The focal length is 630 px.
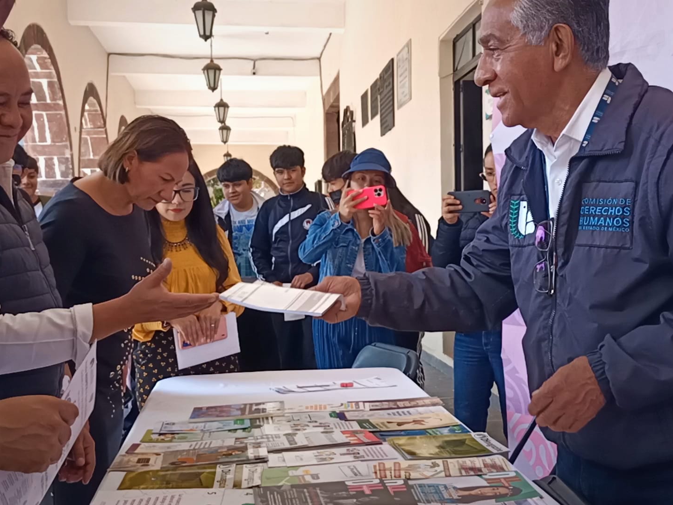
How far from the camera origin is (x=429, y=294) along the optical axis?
5.21 feet

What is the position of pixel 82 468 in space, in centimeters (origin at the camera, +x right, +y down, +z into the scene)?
(-56, 47, 139)

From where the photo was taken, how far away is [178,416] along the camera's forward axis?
1603 millimetres

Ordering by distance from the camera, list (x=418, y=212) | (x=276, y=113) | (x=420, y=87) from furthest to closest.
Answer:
(x=276, y=113) → (x=420, y=87) → (x=418, y=212)

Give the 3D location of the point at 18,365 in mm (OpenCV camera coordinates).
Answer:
(-628, 223, 1247)

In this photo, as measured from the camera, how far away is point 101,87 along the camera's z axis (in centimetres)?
999

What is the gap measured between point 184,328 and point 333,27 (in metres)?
7.27

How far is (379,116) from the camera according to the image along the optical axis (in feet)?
22.9

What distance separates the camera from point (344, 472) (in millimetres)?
1163

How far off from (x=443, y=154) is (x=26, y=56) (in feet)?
14.3

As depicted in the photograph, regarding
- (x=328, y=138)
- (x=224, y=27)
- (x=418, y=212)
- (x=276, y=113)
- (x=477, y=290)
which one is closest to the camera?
(x=477, y=290)

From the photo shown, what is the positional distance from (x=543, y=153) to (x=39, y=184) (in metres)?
7.44

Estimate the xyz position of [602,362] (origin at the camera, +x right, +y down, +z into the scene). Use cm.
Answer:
(45, 19, 108)

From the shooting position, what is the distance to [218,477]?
3.81 feet

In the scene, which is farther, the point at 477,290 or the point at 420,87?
the point at 420,87

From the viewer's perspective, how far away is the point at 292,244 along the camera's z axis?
4095 millimetres

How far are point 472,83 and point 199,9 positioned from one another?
2935 mm

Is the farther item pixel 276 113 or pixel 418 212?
pixel 276 113

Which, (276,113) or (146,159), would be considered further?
(276,113)

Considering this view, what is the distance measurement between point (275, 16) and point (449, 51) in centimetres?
423

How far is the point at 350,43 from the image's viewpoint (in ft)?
27.5

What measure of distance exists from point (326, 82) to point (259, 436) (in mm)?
9918

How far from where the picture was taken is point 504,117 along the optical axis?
4.62 ft
